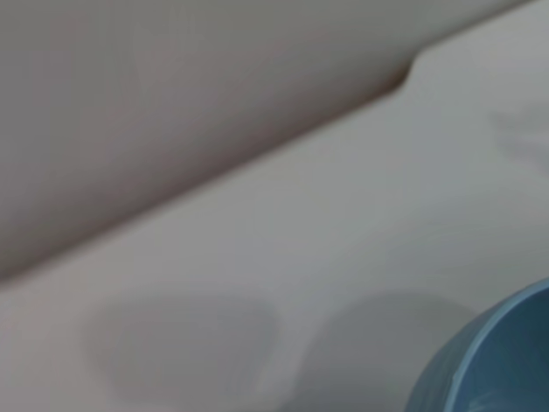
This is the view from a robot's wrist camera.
### Give me the range from the camera to point x=382, y=16.
[A] 0.086 metres
[B] 0.143 metres
[C] 0.236 metres
[D] 0.390 metres
[D] 0.390 metres

### Determine whether point x=327, y=290 is positioned at a distance of less than 0.7 metres from the camera.
[A] No
[B] Yes
[B] Yes

### Work out how far point x=327, y=290 is from point x=51, y=311.
[A] 0.108 metres
[B] 0.163 metres
[C] 0.373 metres
[D] 0.246 metres
[B] 0.163 metres

### What's the depth to point x=200, y=289?
[A] 0.180 metres
[B] 0.323 metres
[B] 0.323 metres

### distance from camera to point x=118, y=154?
[A] 0.223 metres
[B] 0.153 metres
[C] 0.326 metres
[C] 0.326 metres

